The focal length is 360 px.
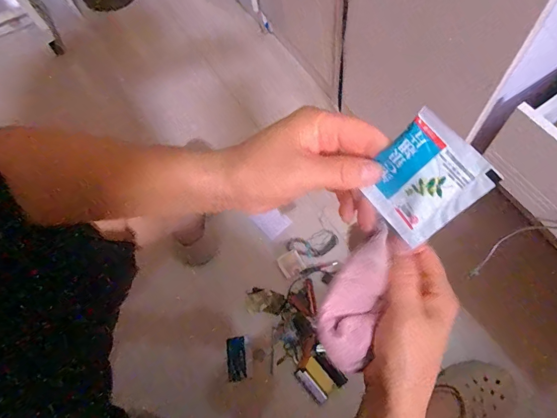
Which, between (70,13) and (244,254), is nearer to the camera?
(244,254)

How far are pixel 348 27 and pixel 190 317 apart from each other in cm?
68.9

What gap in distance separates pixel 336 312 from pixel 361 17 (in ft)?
2.050

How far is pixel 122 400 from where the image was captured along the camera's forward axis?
2.420 ft

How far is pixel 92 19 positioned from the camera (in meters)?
1.295

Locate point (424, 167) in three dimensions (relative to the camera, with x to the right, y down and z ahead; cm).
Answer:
(9.3, -2.6, 22.5)

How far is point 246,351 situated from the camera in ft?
2.548

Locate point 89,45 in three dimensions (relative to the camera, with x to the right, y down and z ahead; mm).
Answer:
(-632, -551, 1301)

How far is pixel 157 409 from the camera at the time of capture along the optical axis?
2.397ft

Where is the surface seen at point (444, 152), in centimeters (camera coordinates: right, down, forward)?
(10.4, -3.5, 22.0)

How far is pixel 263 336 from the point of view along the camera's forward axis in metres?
0.785

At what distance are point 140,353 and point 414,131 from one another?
0.752m

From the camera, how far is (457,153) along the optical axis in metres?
0.216

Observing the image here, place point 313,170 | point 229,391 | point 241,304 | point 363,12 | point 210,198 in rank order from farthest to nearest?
1. point 241,304
2. point 229,391
3. point 363,12
4. point 210,198
5. point 313,170

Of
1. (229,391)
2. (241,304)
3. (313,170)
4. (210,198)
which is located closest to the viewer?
(313,170)

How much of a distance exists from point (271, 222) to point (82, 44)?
0.960 meters

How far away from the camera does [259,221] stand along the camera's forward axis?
0.889m

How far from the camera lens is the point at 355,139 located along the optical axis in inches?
9.66

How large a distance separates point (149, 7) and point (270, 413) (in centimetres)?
131.7

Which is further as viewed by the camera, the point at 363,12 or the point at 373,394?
the point at 363,12

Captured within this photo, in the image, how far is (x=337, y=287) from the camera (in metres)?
0.251

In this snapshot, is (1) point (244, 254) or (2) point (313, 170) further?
(1) point (244, 254)

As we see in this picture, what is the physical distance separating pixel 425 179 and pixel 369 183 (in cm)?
3.8
